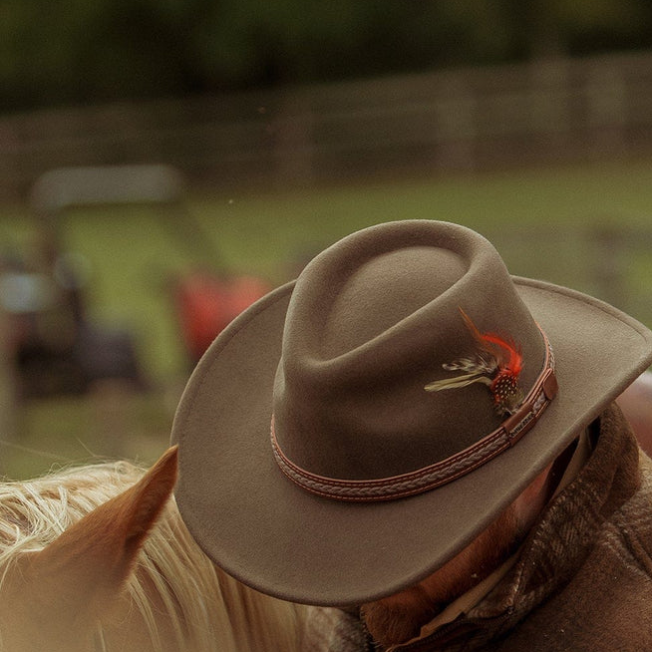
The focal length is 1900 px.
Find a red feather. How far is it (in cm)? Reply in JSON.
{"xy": [503, 346], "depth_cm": 123.3}
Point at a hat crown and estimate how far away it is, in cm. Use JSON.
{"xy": [394, 350], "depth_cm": 120.6}
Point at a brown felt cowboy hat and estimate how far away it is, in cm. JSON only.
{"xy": [388, 410], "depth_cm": 122.0}
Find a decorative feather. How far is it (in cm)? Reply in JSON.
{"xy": [487, 369], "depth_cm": 122.1}
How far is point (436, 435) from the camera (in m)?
1.225
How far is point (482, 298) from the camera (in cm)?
122.9
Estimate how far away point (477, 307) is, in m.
1.225
